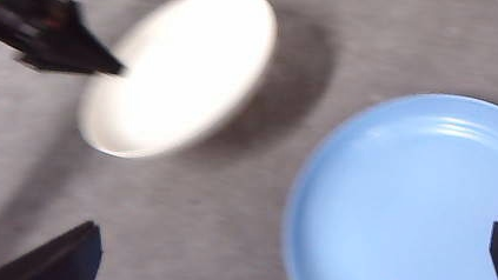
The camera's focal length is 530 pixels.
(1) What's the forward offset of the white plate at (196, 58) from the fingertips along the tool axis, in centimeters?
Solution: 39.7cm
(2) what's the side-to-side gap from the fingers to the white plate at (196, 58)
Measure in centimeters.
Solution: 9.7cm left
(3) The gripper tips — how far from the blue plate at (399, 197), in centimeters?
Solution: 29.0cm
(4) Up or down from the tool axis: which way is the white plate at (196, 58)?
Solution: down
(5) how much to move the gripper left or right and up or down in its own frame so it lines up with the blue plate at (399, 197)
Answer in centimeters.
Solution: 7.8cm right, 13.4cm down
